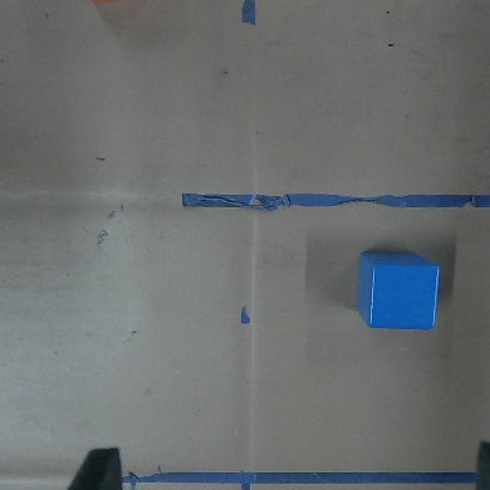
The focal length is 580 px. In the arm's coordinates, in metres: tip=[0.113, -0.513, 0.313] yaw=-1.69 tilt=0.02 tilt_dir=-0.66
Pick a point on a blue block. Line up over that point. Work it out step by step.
Blue block: at (398, 283)
Spot straight below the gripper: (264, 283)
Gap right in the image ≈ 0.095 m
Gap up in the image ≈ 0.006 m
Image right, in the arm's axes = (cos(yaw), sin(yaw)) = (cos(-1.69), sin(-1.69)) = (-0.119, -0.993)
Image up, in the arm's axes = (-sin(yaw), cos(yaw)) = (0.993, -0.119)
Move = gap right × image right + gap up × image up = 0.095 × (-0.119, -0.993) + 0.006 × (0.993, -0.119) = (-0.005, -0.095) m
Goal = tip + move = (0.113, -0.513) + (-0.005, -0.095) = (0.108, -0.608) m
Distance to move = √((-0.005)² + (-0.095)²) = 0.095 m
Lined up before the move (within 0.02 m)? 0.095 ≥ 0.02, so no
